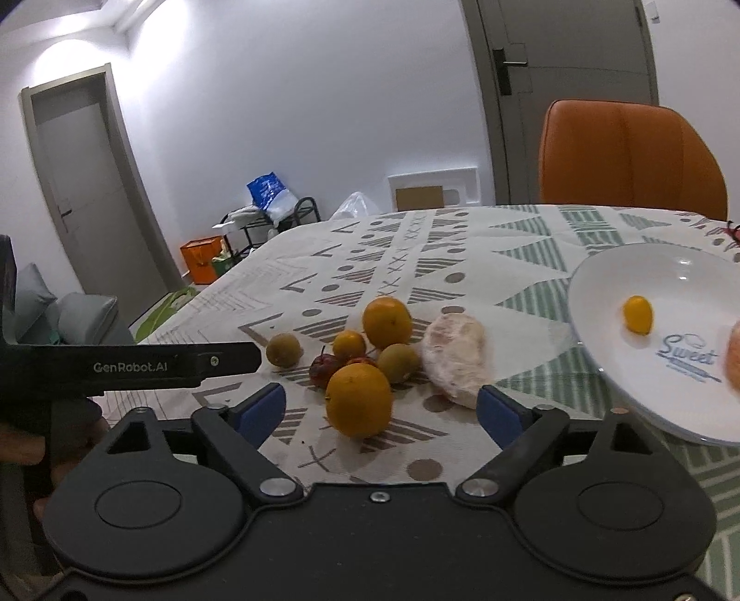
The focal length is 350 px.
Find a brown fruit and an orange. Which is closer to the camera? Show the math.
Brown fruit: at (283, 351), depth: about 25.9 cm
Orange: at (358, 393), depth: about 18.2 cm
Compare the depths: 18.2 < 25.9
Answer: orange
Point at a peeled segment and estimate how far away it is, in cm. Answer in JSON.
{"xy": [453, 345], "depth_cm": 22.5}
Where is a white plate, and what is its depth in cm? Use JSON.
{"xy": [671, 372], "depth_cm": 16.1}
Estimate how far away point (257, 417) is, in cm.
10.7
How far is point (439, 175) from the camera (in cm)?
160.2
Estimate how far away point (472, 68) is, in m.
1.274
